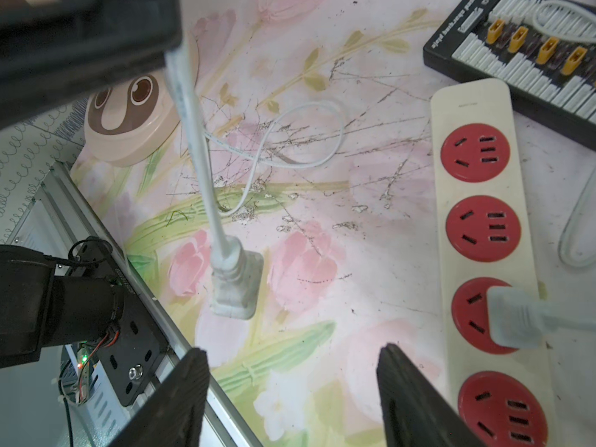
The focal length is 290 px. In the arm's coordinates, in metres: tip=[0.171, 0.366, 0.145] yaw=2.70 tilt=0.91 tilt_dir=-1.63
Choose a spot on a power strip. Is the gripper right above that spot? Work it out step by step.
Power strip: at (501, 391)
Spot straight below the gripper: (370, 334)
Offset right in the image ≈ 0.071 m
Offset up in the image ≈ -0.021 m
Image right, in the arm's axes = (cos(yaw), sin(yaw)) = (cos(2.70), sin(2.70)) = (-0.904, 0.427)
Image up, in the arm's axes = (-sin(yaw), cos(yaw)) = (-0.427, -0.904)
Move = offset right × image right + offset up × image up = 0.071 × (-0.904, 0.427) + (-0.021) × (-0.427, -0.904) = (-0.055, 0.049) m
New position = tip + move = (0.171, 0.366) + (-0.055, 0.049) = (0.116, 0.415) m
Distance to move = √((-0.055)² + 0.049²) = 0.074 m
Lined up (within 0.02 m)? 0.074 ≥ 0.02, so no
